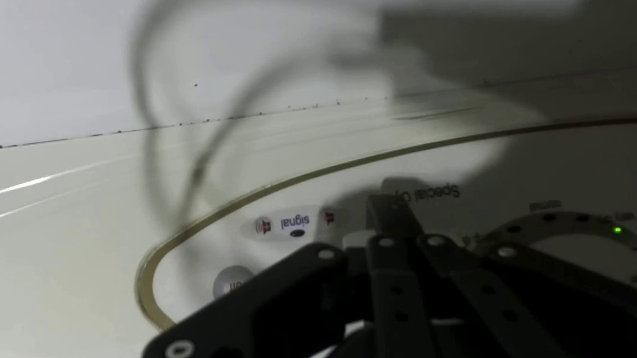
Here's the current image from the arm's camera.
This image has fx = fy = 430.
### distance camera the surface at x=219, y=9
That's 0.168 m.

### Is the green light near x=616, y=229 farther from the camera than the surface at x=7, y=36, or is it the other way around?
The farther one is the green light near x=616, y=229.

### distance from camera to the surface at x=362, y=83?
Approximately 0.204 m.

